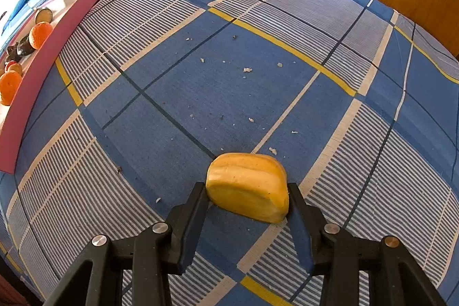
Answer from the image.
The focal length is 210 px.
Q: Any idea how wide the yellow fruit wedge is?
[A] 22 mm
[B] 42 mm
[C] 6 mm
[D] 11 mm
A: [B]
